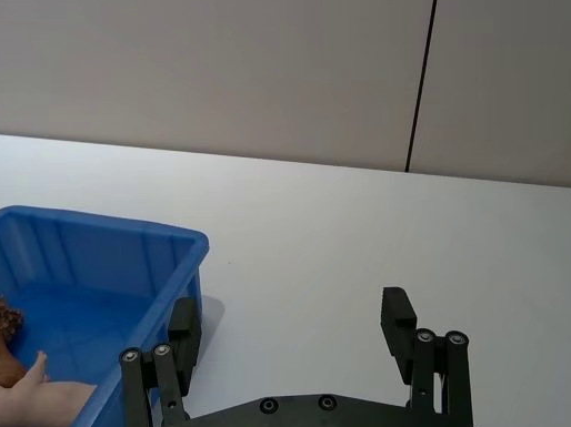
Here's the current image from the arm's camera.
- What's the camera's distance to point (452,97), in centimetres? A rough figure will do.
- 50 cm
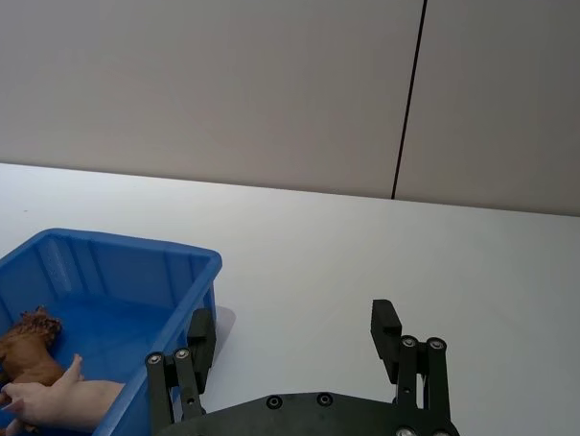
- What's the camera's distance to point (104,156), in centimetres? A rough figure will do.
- 61 cm
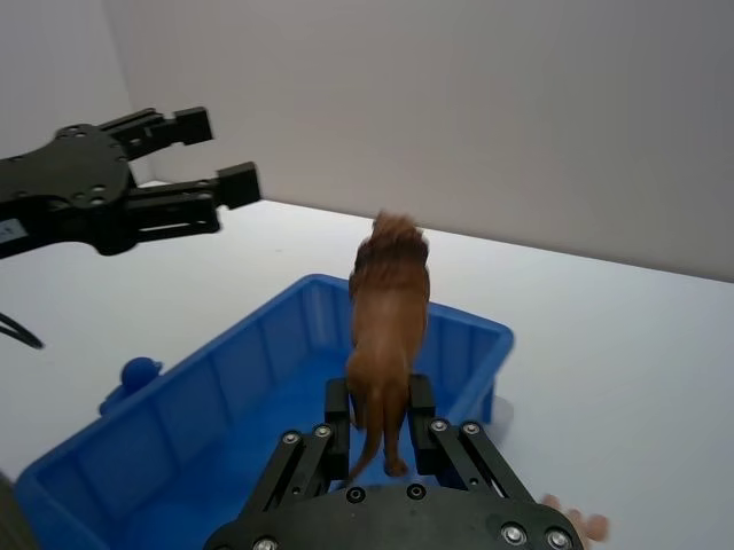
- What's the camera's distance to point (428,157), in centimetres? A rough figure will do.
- 57 cm
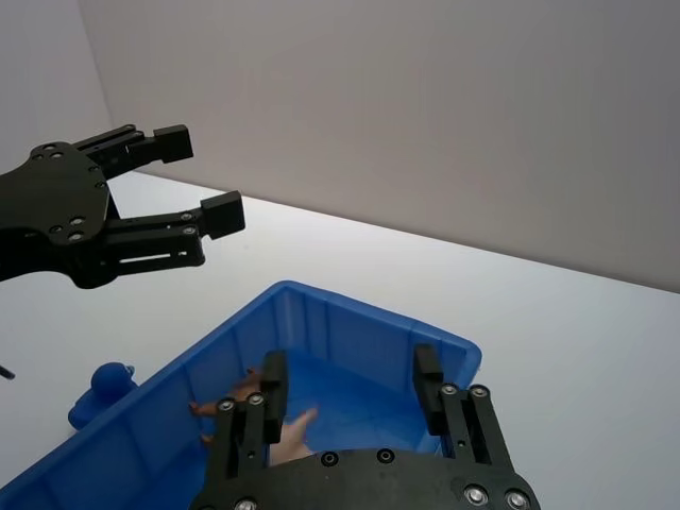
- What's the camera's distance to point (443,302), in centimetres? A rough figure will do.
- 45 cm
